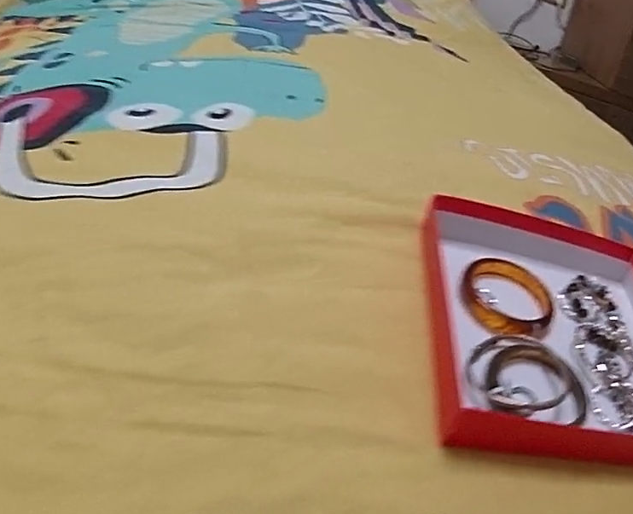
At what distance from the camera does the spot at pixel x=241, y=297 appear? about 0.349 m
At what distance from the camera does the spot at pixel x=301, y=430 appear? about 0.275 m
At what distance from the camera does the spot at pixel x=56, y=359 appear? about 0.297 m
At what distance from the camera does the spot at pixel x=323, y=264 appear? about 0.384 m
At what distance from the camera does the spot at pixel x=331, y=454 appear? about 0.264 m
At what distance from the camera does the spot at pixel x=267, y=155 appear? about 0.501 m
